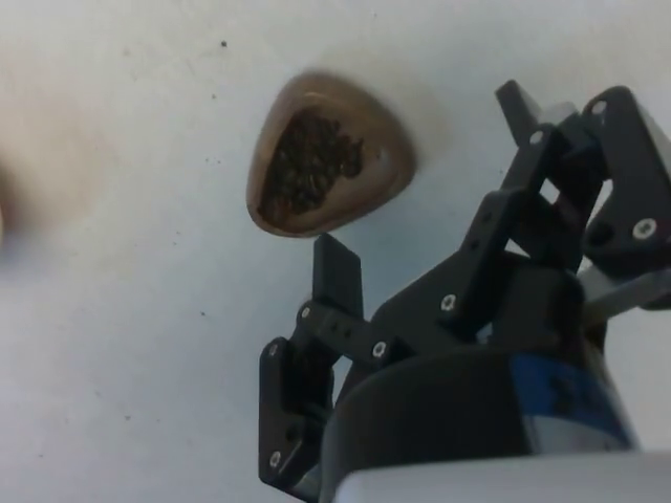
The brown cup @ column 329, row 96 measures 3.0 in across.
The brown cup @ column 329, row 96 has a depth from the camera of 11.7 in.
